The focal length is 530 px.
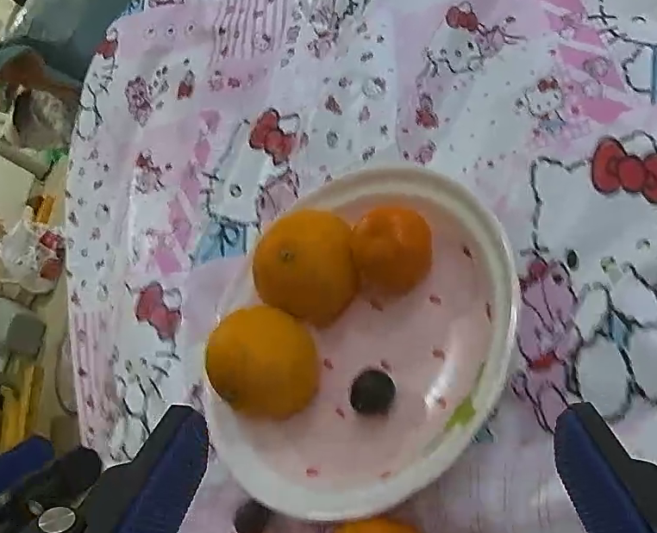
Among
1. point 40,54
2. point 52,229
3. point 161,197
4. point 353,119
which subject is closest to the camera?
point 353,119

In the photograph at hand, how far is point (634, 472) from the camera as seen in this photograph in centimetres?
7.8

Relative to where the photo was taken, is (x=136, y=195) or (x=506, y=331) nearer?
(x=506, y=331)

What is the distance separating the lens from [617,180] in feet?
0.724

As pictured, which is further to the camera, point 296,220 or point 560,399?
point 296,220

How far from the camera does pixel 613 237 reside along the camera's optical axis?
0.214 m

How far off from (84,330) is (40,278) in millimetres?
1612

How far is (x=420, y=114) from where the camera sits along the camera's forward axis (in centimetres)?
31.9

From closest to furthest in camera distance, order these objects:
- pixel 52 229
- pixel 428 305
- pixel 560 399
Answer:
pixel 560 399, pixel 428 305, pixel 52 229

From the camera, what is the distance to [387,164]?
303 mm

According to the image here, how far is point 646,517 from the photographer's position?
0.067 meters

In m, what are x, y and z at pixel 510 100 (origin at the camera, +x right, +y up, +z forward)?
(0.102, 0.096, 0.281)

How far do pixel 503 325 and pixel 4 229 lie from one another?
230.3 cm

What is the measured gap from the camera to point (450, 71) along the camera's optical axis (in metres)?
0.317

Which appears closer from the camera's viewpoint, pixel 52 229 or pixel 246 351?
pixel 246 351

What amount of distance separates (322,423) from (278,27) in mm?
371

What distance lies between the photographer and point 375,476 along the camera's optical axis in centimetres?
23.8

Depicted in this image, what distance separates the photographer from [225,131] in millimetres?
443

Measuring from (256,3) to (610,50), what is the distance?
14.37 inches

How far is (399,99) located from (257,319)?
0.168m

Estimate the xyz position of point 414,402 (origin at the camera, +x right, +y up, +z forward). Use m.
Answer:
(0.042, -0.068, 0.257)

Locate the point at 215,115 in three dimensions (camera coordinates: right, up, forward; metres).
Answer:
(-0.104, 0.136, 0.465)

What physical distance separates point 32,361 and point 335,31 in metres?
1.795
